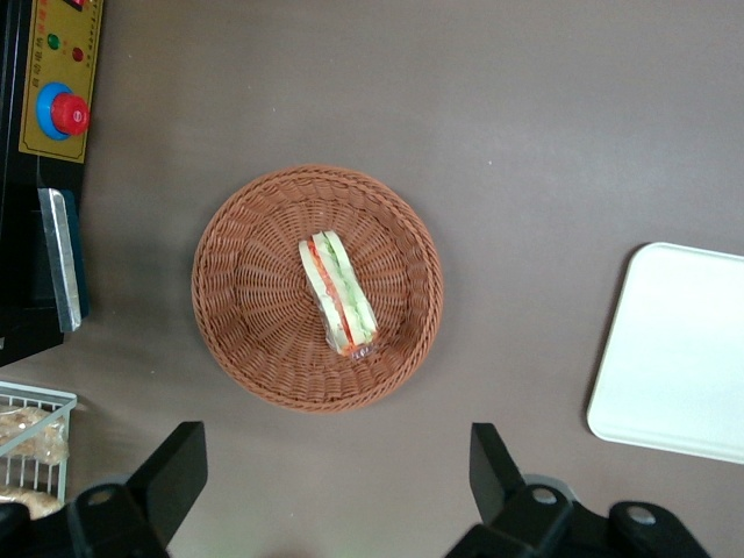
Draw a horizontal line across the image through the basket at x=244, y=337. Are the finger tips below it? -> Yes.
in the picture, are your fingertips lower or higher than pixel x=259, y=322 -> In the picture, the fingertips appear lower than pixel x=259, y=322.
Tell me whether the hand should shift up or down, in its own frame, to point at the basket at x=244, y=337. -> Go down.
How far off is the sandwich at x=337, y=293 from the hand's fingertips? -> 32.5 centimetres from the fingertips.
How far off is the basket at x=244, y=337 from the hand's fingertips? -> 43.5 centimetres from the fingertips.
